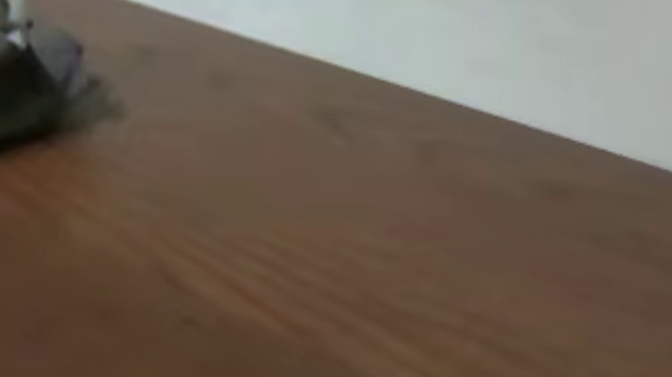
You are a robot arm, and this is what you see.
In this picture, how far from the camera is the spot at (420, 358)? I need it in inches. Tell me briefly.
Answer: 14.3 inches, roughly.
Roughly how much farther back than the spot at (347, 306) is the spot at (512, 32)? I need it in inches. Tell me briefly.
Answer: Around 8.0 inches deeper.
I need the actual distance from the spot at (224, 358) to the spot at (347, 306), not the on-screen one. I need it in inches. Tell me briefly.
Answer: That's roughly 2.9 inches.
Quick check: how far is the spot at (150, 36) from the spot at (3, 97)? I need it in inches. Tell me briefly.
Answer: Best guess: 9.8 inches.
How far off is the spot at (72, 326) from whoever took this picture? I need it in inches. Tell me briefly.
Answer: That's 14.5 inches.
Check which of the spot at (150, 36) and the spot at (224, 358) is farther from the camera. Tell me briefly.
Answer: The spot at (150, 36), I'd say.
depth from camera for the spot at (3, 97)
I need it in inches. Tell me briefly.
Answer: Approximately 19.5 inches.
